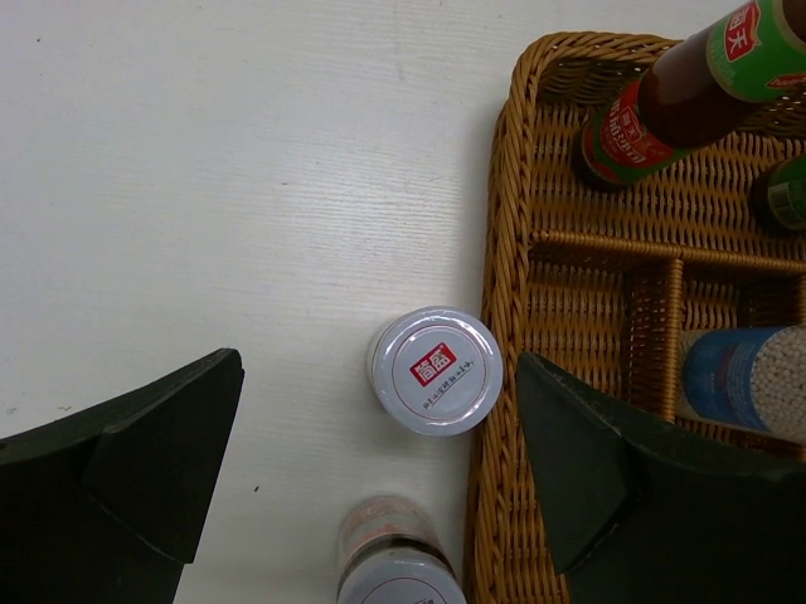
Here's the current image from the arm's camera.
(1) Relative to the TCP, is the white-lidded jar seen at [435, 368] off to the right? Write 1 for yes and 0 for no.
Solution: 1
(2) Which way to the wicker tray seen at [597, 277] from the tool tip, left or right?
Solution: right
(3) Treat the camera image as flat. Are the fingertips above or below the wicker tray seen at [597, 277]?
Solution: below
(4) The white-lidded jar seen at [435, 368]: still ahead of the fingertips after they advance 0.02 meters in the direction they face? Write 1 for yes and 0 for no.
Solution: 1
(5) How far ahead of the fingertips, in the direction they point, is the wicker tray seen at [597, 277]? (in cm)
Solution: 14.7
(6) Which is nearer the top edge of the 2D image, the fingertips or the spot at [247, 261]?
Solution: the spot at [247, 261]
